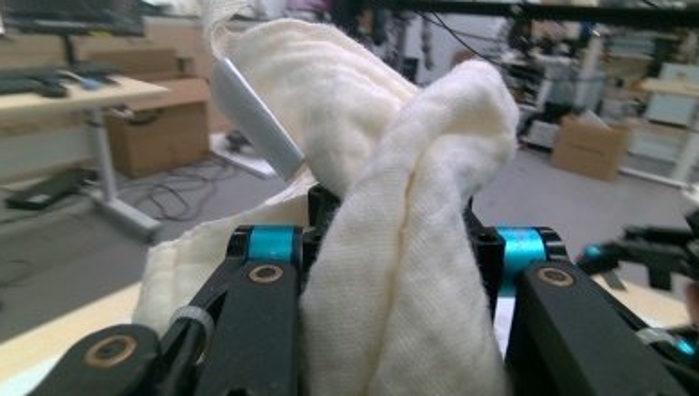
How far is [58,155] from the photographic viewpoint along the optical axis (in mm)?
1598

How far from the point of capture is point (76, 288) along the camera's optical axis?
1.374 metres

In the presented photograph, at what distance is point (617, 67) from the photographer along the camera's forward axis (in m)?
3.893

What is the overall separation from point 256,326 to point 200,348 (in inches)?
0.48

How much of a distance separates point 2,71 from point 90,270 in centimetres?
78.4

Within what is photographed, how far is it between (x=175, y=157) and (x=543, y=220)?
215.8cm

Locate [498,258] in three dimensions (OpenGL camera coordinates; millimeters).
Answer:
(32, -13, -85)

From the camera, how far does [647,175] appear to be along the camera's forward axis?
2.938m

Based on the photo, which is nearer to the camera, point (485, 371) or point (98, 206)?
point (485, 371)

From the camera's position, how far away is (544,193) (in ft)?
8.216

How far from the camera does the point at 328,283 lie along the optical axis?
0.071 meters

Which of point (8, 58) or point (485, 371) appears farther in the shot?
point (8, 58)

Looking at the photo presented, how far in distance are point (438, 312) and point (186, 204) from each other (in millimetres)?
2091

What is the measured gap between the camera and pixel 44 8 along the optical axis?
1.366 meters

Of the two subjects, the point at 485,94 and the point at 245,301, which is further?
the point at 485,94

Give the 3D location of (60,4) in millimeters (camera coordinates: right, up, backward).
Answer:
(-1050, 704, -1388)

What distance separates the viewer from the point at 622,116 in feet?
13.236

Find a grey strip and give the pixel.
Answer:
[256, 117]

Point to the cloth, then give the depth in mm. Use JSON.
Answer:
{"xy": [399, 249], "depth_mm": 73}
